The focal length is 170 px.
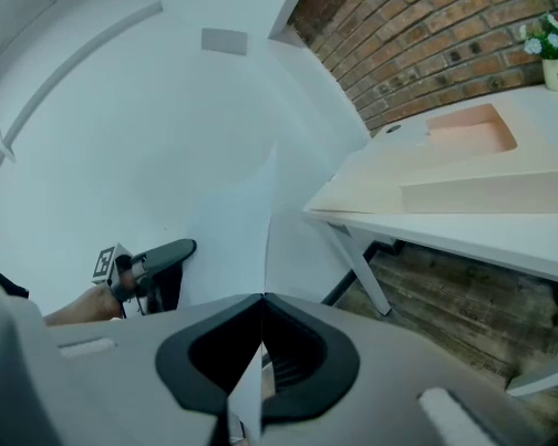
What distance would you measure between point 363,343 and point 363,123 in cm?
94.9

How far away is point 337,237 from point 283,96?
0.711 meters

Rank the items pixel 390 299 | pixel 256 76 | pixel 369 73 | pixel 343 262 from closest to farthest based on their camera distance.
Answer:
pixel 369 73, pixel 256 76, pixel 390 299, pixel 343 262

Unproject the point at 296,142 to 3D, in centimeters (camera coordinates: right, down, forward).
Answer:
(9.1, -40.4, 78.7)

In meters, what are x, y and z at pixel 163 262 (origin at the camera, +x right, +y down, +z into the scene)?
(-0.165, 0.060, 0.207)

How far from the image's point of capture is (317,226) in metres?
0.897

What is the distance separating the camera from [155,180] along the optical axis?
1.987 ft

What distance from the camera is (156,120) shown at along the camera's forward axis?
0.560 m

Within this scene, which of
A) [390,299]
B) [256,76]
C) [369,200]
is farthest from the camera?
[390,299]

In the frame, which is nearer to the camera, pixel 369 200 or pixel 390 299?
pixel 369 200

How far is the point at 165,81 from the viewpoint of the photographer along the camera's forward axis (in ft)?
1.745

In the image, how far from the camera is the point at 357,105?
2.201ft

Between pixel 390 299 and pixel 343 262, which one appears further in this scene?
pixel 343 262

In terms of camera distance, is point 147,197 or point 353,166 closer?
point 353,166

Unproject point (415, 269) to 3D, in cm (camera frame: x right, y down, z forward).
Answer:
(78.4, 27.3, 81.6)

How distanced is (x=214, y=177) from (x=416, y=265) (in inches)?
46.66

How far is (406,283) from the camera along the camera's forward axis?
0.799 m

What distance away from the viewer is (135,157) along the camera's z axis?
1.827 feet

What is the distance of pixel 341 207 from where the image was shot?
0.382m

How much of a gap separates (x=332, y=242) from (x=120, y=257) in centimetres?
93.5

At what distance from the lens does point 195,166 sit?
65.5 cm

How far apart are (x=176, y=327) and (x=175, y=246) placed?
201 mm

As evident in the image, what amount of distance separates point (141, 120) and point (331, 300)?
4.660 feet
